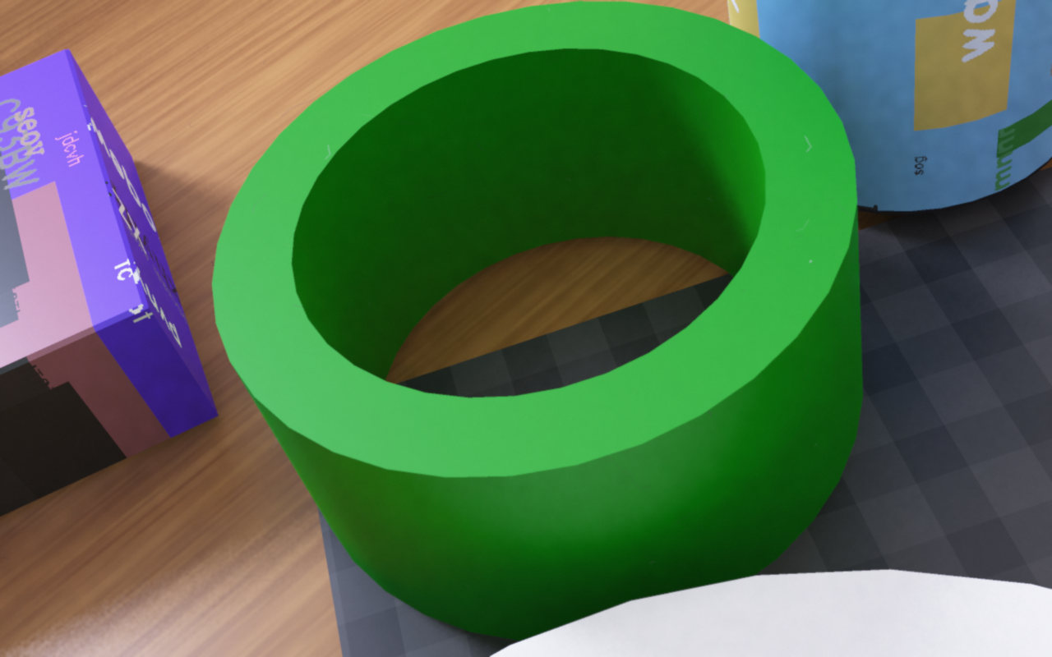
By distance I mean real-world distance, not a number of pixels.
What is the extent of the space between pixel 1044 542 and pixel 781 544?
4.0 cm

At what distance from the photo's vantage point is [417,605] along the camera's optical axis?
21.9 centimetres

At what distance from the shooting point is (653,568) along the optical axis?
0.199m

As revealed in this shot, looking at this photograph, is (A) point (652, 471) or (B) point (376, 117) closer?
(A) point (652, 471)

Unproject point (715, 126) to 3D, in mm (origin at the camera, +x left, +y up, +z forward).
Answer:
(-32, 34, 225)

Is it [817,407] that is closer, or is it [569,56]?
[817,407]

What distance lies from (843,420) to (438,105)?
0.295 feet

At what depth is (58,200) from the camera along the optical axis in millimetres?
260

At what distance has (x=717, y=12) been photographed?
1.016 ft

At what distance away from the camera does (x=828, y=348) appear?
19.3 cm

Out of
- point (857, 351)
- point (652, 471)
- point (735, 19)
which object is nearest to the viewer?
point (652, 471)

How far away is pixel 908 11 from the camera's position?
0.215 metres

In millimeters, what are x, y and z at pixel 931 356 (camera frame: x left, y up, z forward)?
(-71, -5, 233)

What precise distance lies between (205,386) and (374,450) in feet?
0.287

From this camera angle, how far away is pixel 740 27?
0.245m

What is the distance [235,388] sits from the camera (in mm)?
265

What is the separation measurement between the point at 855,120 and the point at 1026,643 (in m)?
0.100

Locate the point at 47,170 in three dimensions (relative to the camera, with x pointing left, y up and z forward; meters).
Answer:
(0.096, 0.032, 0.267)

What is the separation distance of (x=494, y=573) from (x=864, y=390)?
0.076 meters

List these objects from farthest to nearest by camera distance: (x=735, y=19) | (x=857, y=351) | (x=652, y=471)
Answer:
1. (x=735, y=19)
2. (x=857, y=351)
3. (x=652, y=471)

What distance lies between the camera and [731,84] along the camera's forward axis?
0.217 metres
